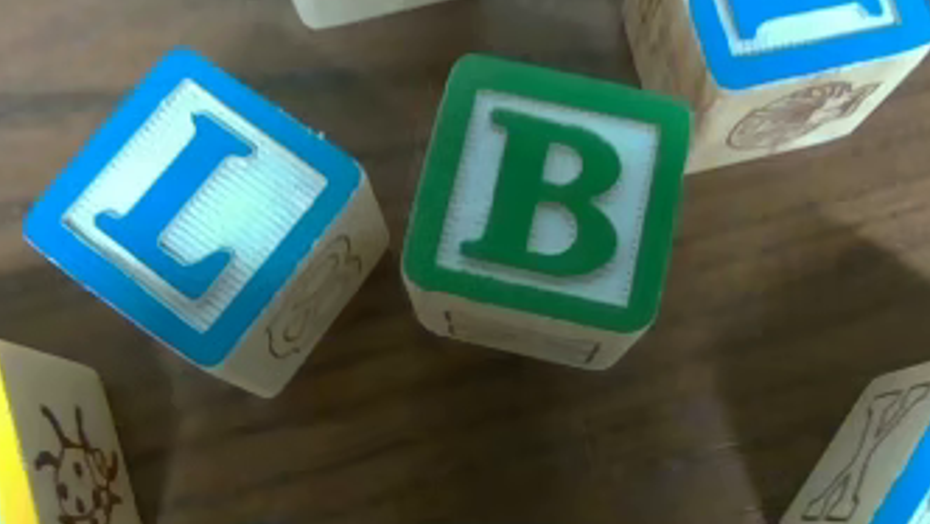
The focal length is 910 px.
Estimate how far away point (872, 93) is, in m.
0.125
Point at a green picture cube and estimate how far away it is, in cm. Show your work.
Location: (544, 211)
Opposite edges: (420, 186), (669, 241)
Size in pixels = √((669 - 420)² + (241 - 186)²) = 255 px
Physical size ≈ 3.0 cm
Distance = focal length × physical size / size in pixels = 910 × 3.0 / 255 = 10.7 cm
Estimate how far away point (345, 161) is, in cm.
10.8
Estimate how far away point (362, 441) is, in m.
0.129
